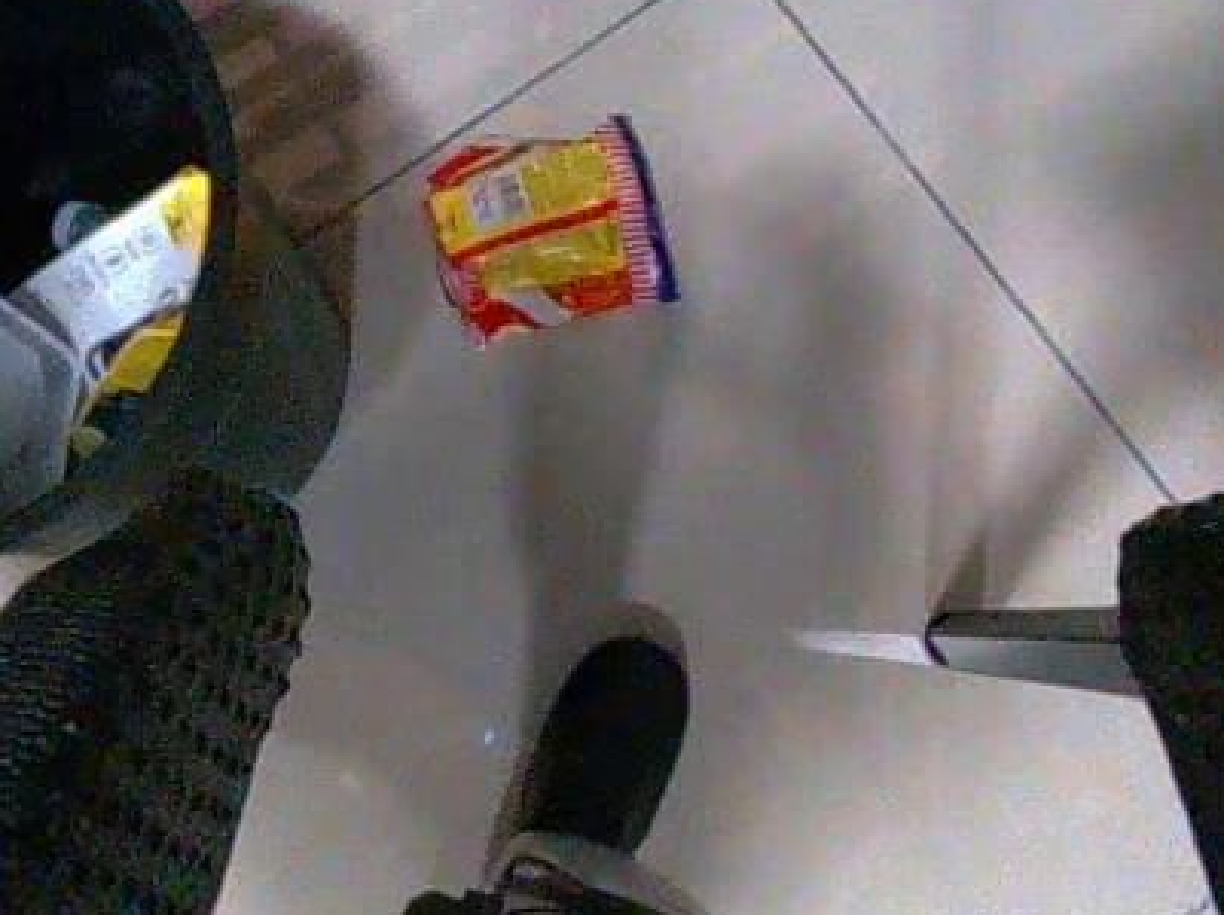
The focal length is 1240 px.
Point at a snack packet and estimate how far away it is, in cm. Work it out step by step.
Pixel: (547, 224)
Edge pixels: (442, 251), (653, 203)
Apparent span = sqrt((653 - 442)^2 + (251 - 203)^2) = 216 px
Actual span: about 10.9 cm
Depth = focal length * actual span / apparent span = 1240 * 10.9 / 216 = 62.6 cm
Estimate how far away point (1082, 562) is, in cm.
61.4
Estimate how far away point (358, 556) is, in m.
0.628
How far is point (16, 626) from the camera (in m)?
0.075
